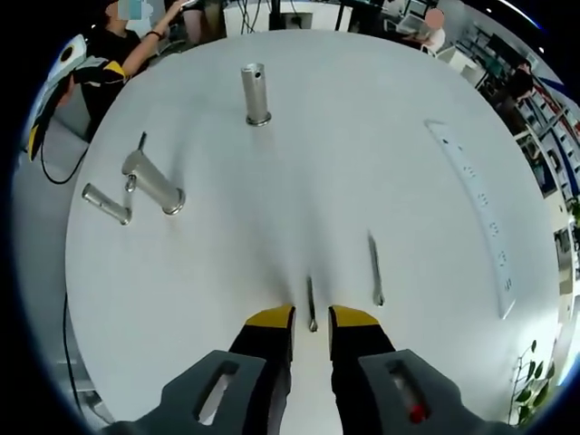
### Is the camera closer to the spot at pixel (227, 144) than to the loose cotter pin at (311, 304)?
No

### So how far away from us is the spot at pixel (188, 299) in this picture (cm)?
Approximately 11.7 centimetres.

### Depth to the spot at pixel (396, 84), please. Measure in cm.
23.5 centimetres or so.

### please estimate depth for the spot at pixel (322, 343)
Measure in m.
Estimated at 0.115 metres.

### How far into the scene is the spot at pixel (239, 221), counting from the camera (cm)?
14.0 centimetres.

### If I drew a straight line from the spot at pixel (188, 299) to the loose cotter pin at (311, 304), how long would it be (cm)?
Straight line: 9.1 centimetres.

